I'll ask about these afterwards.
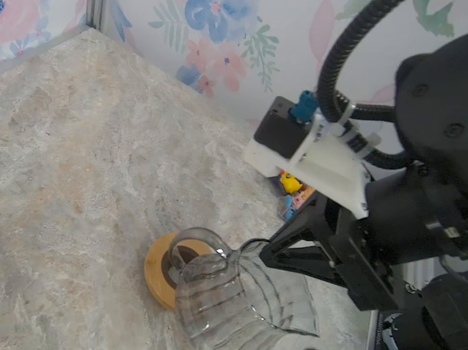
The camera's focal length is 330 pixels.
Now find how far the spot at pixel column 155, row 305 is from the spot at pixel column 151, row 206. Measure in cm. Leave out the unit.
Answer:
14.2
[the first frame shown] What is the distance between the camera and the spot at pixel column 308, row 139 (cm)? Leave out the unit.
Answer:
25.1
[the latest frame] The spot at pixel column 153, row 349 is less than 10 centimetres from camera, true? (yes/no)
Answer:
no
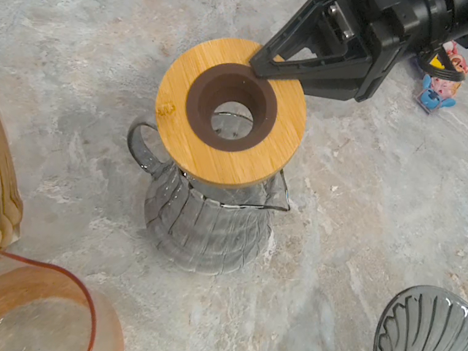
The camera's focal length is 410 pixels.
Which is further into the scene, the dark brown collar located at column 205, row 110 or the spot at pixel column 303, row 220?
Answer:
spot at pixel column 303, row 220
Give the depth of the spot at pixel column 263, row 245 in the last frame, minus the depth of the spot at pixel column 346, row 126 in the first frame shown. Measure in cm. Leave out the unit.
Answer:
12.2
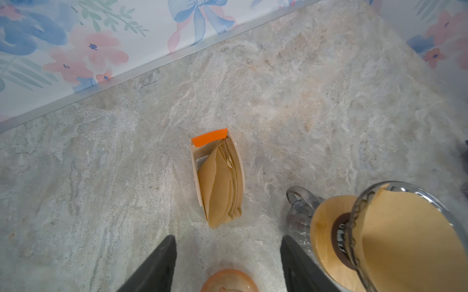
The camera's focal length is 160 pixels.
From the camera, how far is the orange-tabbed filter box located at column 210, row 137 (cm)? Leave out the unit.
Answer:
22.9
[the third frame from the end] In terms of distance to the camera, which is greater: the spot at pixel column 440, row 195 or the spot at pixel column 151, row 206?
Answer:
spot at pixel column 151, row 206
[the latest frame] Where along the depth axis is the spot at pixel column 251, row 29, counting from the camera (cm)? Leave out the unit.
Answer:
43.6
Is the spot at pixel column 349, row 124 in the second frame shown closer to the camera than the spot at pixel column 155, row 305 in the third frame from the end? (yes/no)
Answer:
no
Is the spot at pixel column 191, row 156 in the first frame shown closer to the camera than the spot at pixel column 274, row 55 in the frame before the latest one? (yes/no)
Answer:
no
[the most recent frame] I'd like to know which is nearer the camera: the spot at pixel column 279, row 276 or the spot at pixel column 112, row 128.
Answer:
spot at pixel column 279, row 276
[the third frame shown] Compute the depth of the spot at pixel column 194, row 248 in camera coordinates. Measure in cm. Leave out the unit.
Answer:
28.7
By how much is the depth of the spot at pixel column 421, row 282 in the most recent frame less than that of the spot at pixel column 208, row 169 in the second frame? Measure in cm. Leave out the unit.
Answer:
12.9
